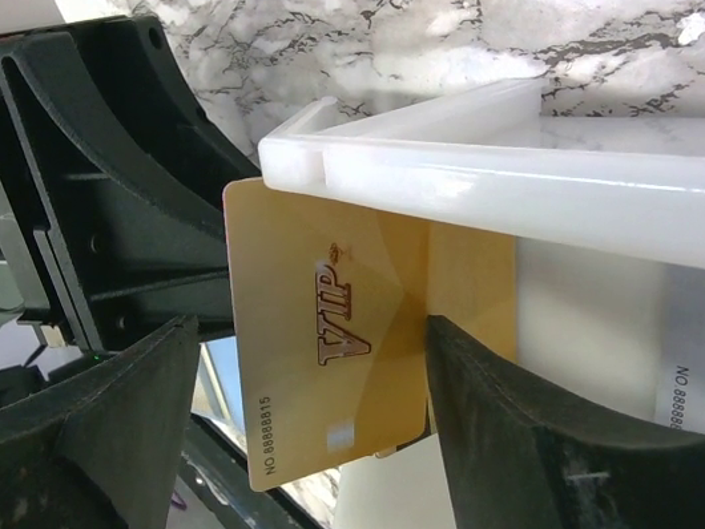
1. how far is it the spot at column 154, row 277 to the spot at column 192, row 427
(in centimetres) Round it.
35cm
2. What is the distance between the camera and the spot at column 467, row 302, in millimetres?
154mm
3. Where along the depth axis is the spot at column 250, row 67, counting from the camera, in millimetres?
220mm
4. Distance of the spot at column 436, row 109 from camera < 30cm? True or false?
true
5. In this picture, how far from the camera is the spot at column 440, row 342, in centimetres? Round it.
13cm
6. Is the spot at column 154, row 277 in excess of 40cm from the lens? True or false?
false
